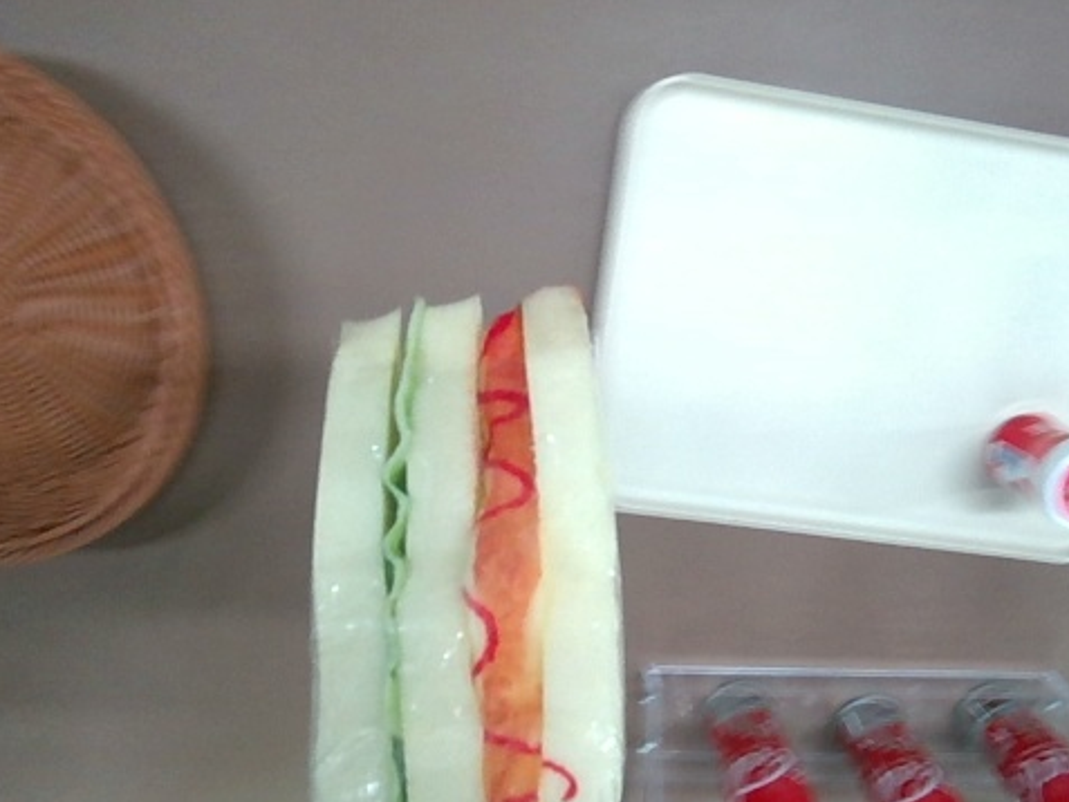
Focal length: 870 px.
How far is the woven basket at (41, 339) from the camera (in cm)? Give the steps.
Physical size ≈ 26.5 cm
Opposite edges: (41, 75), (41, 556)
Apparent size = 556 − 75 = 481 px
Distance = focal length × physical size ÷ apparent size = 870 × 26.5 ÷ 481 = 47.9 cm
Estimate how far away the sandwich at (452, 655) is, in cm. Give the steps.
Physical size ≈ 4.3 cm
Opposite edges: (314, 655), (621, 655)
Apparent size = 621 − 314 = 307 px
Distance = focal length × physical size ÷ apparent size = 870 × 4.3 ÷ 307 = 12.2 cm
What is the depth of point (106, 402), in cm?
52.7
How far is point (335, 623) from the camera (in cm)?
12.4
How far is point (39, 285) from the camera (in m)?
0.504
